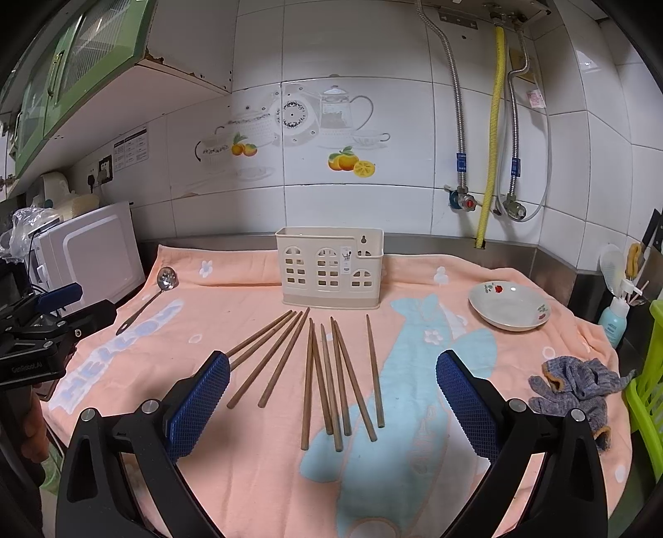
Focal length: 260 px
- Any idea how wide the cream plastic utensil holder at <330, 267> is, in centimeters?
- 18.9 centimeters
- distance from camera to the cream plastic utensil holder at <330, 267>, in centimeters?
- 45.6 centimeters
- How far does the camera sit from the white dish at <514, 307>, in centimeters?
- 43.5 centimeters
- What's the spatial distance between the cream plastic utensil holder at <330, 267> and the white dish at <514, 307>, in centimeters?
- 39.6 centimeters
